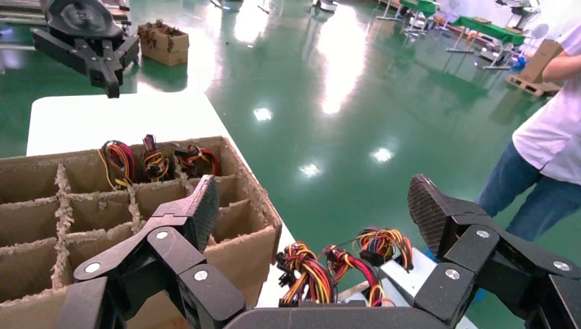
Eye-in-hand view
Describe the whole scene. A robot's black gripper fingers are in front of a divided cardboard box and several bundles of colourful wires. The room has a shiny green floor, with more work tables in the background. A person in a light top and jeans stands at the right.
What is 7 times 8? Seven times eight is 56.
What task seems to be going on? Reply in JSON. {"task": "sorting bundled cables into or out of a divided cardboard box"}
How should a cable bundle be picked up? Grip it gently around the middle of the bundle, taking care not to snag or pull on loose wires.
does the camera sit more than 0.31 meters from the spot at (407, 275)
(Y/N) Y
